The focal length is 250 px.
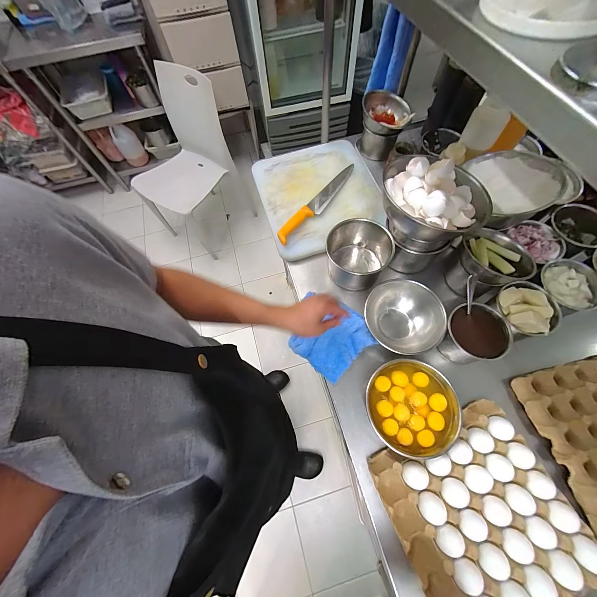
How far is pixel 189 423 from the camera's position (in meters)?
0.231

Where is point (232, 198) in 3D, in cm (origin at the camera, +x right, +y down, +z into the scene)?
(-49.4, -74.5, 190.1)

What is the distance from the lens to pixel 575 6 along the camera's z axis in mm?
221

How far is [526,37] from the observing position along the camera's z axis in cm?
24.7

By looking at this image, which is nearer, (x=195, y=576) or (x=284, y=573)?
(x=195, y=576)

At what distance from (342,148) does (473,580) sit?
101.6 cm

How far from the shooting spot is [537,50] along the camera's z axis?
25.3cm

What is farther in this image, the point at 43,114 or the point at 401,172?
the point at 43,114

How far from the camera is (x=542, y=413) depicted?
499 millimetres

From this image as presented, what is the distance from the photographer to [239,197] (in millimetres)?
1865

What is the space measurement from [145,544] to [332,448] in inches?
47.05

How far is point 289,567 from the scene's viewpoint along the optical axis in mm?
1039

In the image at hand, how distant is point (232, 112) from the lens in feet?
5.184

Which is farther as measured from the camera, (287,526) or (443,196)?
(287,526)

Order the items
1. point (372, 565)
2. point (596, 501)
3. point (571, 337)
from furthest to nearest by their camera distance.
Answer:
point (372, 565)
point (571, 337)
point (596, 501)

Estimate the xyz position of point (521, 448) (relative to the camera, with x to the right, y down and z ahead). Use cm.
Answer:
(40.8, 27.4, 46.5)

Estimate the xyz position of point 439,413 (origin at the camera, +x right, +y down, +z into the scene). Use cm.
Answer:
(27.2, 22.1, 48.8)

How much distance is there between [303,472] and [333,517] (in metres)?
0.208

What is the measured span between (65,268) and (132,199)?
224.1 centimetres

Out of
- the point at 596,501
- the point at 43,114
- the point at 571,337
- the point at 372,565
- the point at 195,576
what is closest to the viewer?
the point at 195,576

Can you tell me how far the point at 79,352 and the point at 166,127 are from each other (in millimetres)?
2117

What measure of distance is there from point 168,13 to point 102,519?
2.002m

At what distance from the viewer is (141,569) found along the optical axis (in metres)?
0.166
